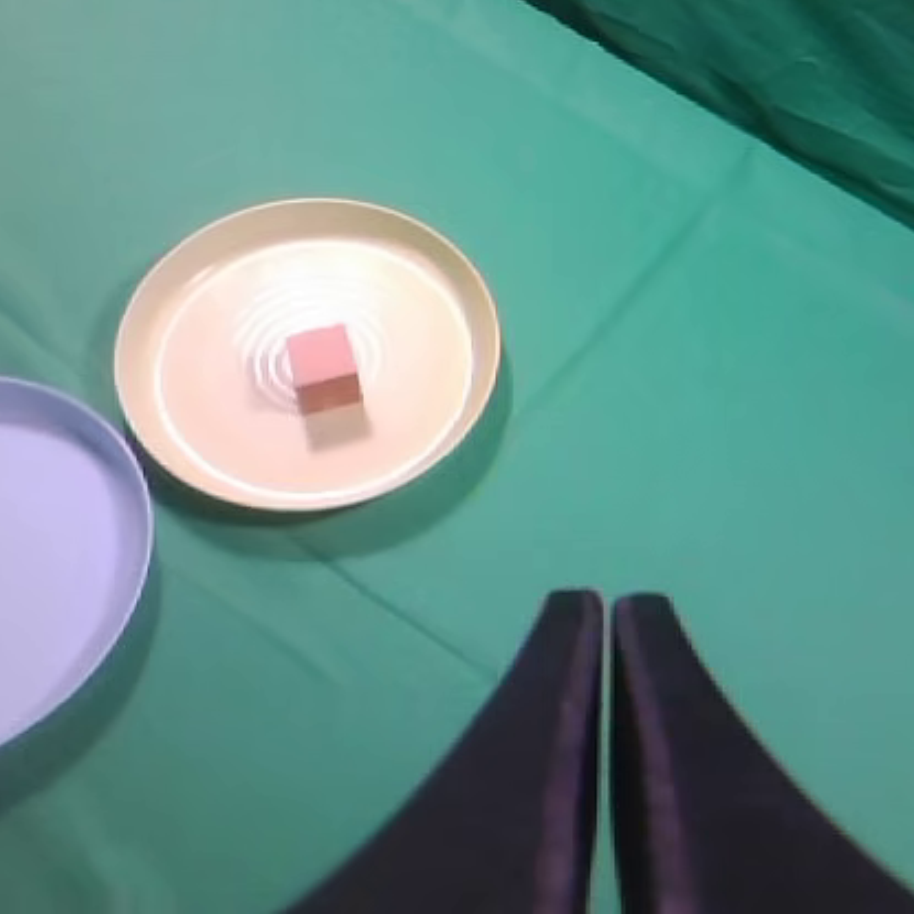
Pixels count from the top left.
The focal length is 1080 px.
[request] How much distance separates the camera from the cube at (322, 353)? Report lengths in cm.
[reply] 53.1 cm
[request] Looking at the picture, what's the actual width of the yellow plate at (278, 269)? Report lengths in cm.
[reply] 19.0 cm
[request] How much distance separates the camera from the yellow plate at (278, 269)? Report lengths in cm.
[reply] 59.1 cm
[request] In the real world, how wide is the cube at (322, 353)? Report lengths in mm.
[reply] 30 mm
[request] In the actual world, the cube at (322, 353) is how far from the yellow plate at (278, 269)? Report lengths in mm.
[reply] 85 mm
